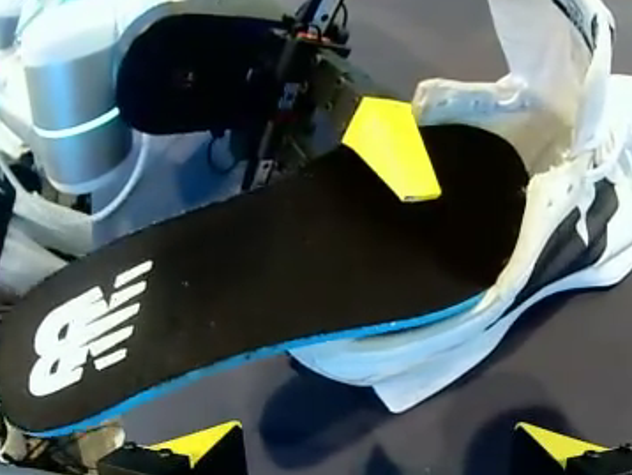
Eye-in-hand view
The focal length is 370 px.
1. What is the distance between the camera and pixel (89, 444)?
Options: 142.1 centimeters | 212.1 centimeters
142.1 centimeters
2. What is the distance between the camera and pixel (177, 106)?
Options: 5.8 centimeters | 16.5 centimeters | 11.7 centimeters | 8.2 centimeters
16.5 centimeters
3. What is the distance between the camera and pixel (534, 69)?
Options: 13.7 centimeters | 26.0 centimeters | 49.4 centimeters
13.7 centimeters
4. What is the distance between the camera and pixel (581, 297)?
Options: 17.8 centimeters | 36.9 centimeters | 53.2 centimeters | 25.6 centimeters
17.8 centimeters
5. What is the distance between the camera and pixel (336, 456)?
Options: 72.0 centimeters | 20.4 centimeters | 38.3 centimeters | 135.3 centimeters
20.4 centimeters
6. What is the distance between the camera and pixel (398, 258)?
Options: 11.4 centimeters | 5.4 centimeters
11.4 centimeters
